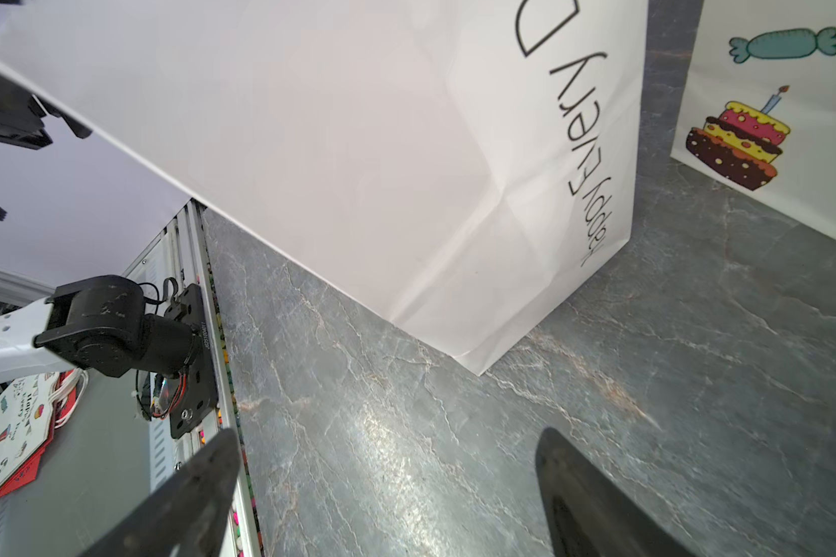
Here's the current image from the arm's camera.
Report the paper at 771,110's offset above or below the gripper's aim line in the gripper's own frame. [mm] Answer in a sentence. For the arm to point straight at the paper at 771,110, its up/down shift in gripper coordinates is 74 mm up.
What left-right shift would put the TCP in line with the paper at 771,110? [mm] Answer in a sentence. The side offset from the fingertips to the paper at 771,110 works out to 201 mm to the right.
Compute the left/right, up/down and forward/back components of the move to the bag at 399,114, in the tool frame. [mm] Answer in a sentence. The fingertips will meet the bag at 399,114 after a gripper-frame move of 3 mm to the right, 79 mm up and 36 mm forward.
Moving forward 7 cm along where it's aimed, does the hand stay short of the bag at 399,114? No.
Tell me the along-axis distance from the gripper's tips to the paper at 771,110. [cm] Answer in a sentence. The along-axis distance from the fingertips to the paper at 771,110 works out to 12.8 cm.
